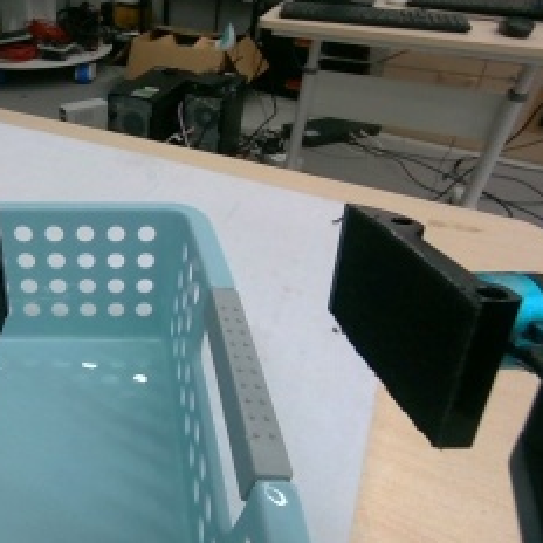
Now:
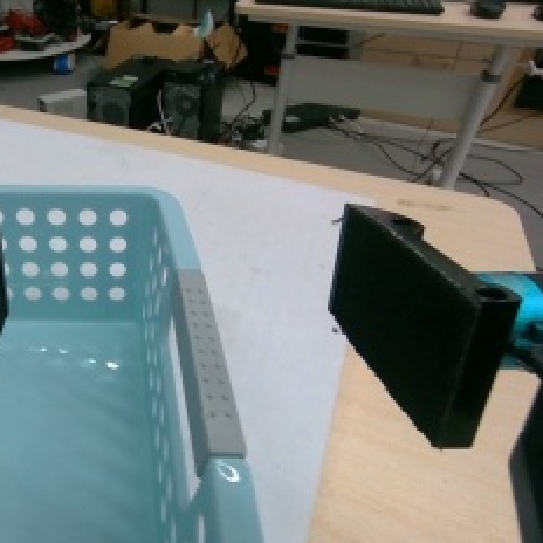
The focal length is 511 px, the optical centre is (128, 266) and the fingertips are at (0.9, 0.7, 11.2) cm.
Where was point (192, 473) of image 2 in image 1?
[234, 495]
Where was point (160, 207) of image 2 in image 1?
[189, 223]
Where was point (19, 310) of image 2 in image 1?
[44, 325]
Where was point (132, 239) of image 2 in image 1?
[160, 256]
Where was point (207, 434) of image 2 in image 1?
[252, 456]
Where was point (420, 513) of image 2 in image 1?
out of view
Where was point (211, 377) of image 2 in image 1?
[252, 398]
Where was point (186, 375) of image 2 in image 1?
[224, 394]
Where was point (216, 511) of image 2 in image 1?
[266, 536]
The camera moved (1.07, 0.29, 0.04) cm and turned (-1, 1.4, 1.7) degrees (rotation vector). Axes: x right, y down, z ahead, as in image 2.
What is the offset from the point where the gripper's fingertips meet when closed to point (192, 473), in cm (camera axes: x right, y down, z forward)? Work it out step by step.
In image 1: (234, 495)
Lens distortion: small
With the camera's turn undone = (234, 495) rotated by (1, -1.4, -1.7) degrees = (227, 480)
Disparity in x = 227 − 192 = 35 px
Pixels from centre = 227 − 128 = 99 px
Depth = (focal length × move right − pixels from centre × move ahead) / disparity = (511 × 1.07 − 99 × 0.04) / 35 = (546.77 − 3.96) / 35 = 542.81 / 35 = 15.5 cm
Right of the camera = (x − centre x) × depth / focal length = (192 − 128) × 15.5 / 511 = 1.9 cm
Down from the camera = (y − centre y) × depth / focal length = (473 − 266) × 15.5 / 511 = 6.3 cm
Offset = (right, down, depth) − fingertips = (1.9, 6.3, 15.5) − (0.9, 0.7, 11.2) = (1.0, 5.6, 4.3) cm
Between the fingers? no
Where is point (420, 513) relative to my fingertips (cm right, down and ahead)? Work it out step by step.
In image 1: out of view, so can't triangulate
Estimated depth ≈ 20.5 cm
Right of the camera ≈ 11.9 cm
Down from the camera ≈ 10.1 cm
Offset = (right, down, depth) − fingertips = (11.9, 10.1, 20.5) − (0.9, 0.7, 11.2) = (11.0, 9.4, 9.3) cm
Between the fingers? no
